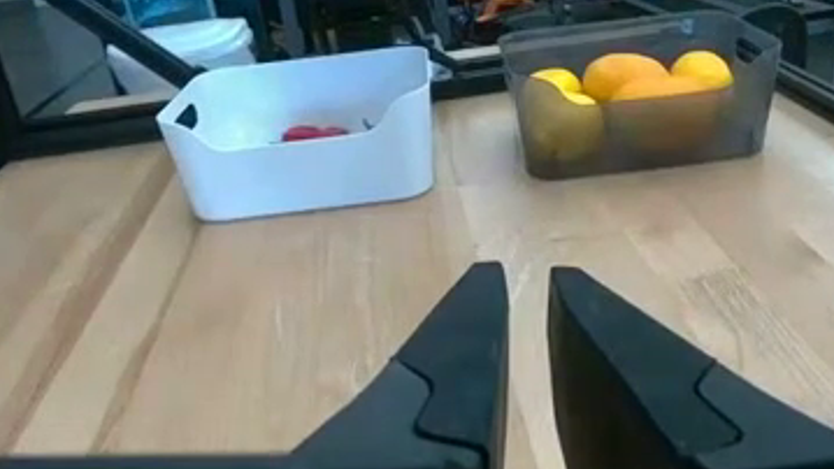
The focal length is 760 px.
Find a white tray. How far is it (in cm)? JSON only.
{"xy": [252, 175], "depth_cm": 53.1}
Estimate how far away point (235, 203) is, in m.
0.54
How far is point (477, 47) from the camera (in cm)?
83.1
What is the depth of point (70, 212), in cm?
59.4
